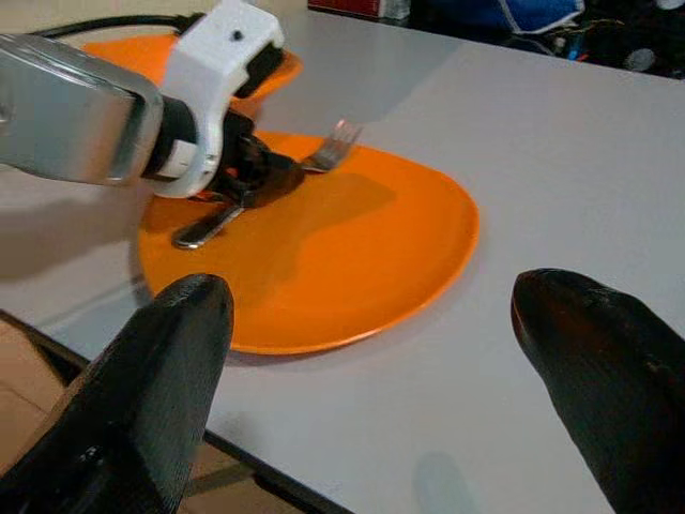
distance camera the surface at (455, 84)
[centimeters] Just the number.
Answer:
52.8
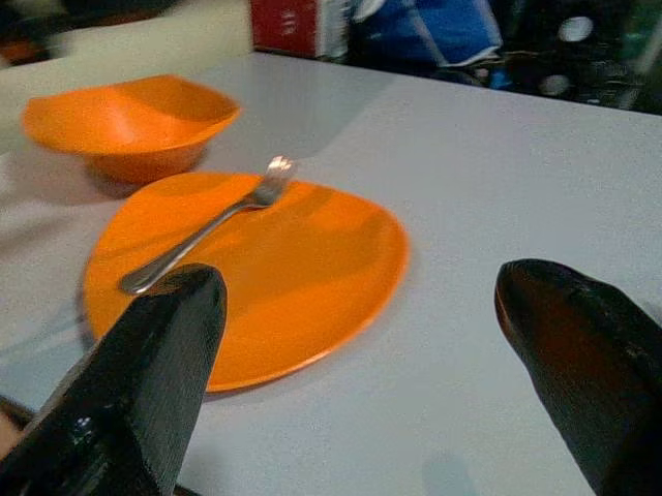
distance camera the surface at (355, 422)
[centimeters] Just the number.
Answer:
20.5
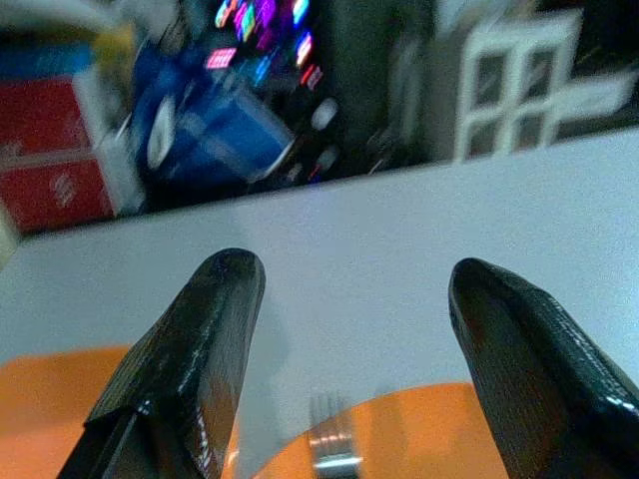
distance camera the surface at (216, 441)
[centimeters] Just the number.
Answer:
6.9
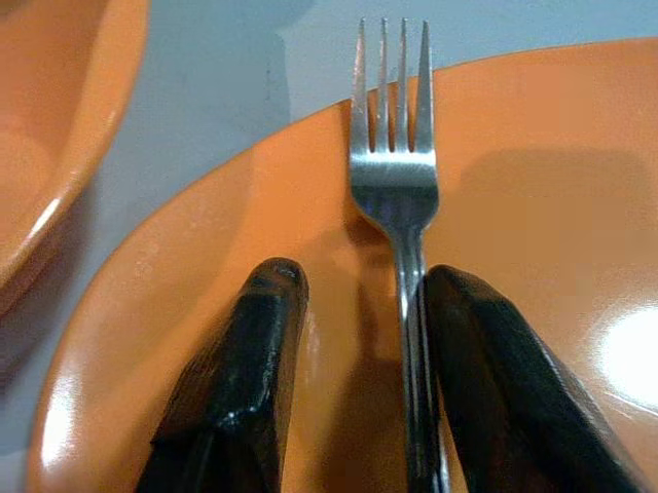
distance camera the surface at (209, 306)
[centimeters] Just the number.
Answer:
10.1
